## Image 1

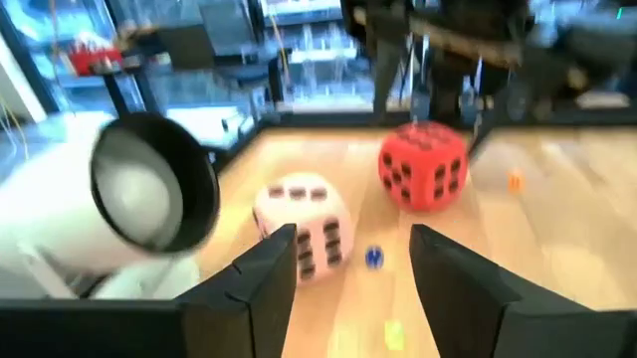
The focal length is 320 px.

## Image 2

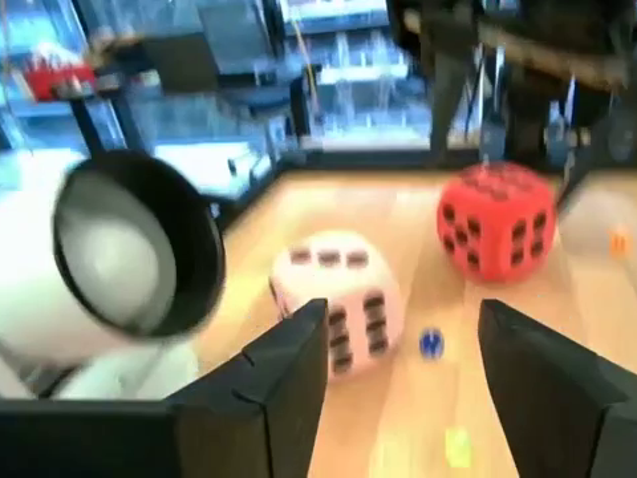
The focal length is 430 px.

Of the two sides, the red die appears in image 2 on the right.
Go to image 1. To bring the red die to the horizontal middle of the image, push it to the left.
